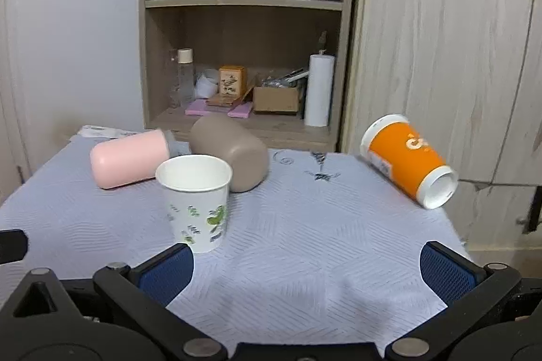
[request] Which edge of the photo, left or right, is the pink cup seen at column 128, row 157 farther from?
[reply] right
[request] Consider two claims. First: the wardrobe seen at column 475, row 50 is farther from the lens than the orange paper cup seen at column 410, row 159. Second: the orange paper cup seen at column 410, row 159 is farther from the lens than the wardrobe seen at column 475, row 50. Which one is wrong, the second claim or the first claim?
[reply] the second claim
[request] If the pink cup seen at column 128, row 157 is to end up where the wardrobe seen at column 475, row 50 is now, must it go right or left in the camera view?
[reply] right
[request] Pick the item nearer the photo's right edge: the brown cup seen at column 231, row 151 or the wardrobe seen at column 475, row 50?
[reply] the wardrobe
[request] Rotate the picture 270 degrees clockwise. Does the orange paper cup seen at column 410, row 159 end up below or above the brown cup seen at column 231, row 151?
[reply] above
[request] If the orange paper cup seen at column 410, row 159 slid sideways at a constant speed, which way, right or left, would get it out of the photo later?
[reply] left
